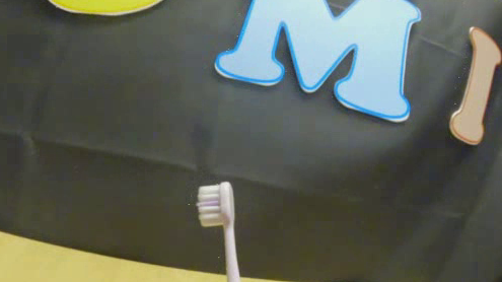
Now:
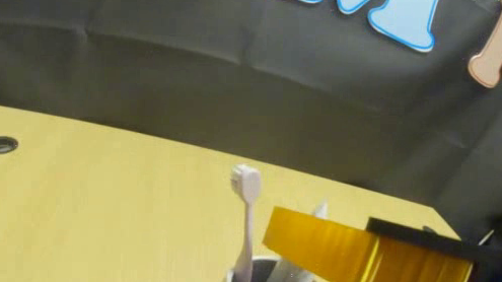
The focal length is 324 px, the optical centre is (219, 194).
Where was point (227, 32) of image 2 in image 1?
[180, 132]
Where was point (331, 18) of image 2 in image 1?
[293, 100]
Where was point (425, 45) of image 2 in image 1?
[400, 113]
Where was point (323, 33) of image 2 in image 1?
[286, 120]
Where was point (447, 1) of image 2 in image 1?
[416, 55]
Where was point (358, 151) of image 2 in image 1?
[344, 247]
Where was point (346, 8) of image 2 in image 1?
[308, 85]
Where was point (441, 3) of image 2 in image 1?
[410, 59]
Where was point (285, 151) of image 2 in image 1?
[262, 259]
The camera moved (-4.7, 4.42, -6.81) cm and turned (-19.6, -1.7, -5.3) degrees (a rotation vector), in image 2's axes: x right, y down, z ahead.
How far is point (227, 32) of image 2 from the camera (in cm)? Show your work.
Same point in image 1: (180, 132)
Lens distortion: too large to triangulate
Depth ≈ 54.1 cm
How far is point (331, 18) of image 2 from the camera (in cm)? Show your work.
Same point in image 1: (293, 100)
Lens distortion: too large to triangulate
Depth ≈ 53.2 cm
